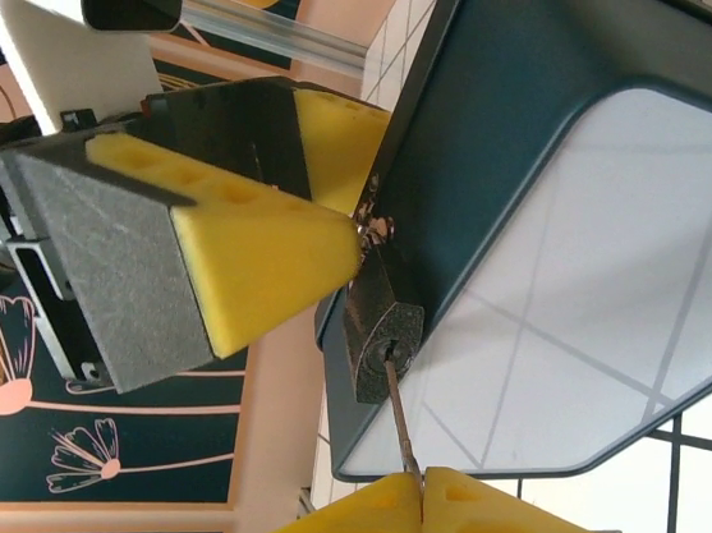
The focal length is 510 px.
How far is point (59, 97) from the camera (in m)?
0.146
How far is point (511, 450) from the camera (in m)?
0.195
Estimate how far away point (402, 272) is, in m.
0.134
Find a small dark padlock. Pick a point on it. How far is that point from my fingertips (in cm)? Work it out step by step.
Where the fingertips would meet: at (419, 498), depth ≈ 9.3 cm
Small dark padlock: at (381, 312), depth ≈ 12.5 cm
Forward = object depth - fingertip depth = 12.5 - 9.3 = 3.2 cm
Right of the fingertips ≈ -0.9 cm
Down from the fingertips ≈ -3.4 cm
Straight-line distance = √(forward² + right² + down²) = √(3.2² + (-0.9)² + (-3.4)²) = 4.8 cm
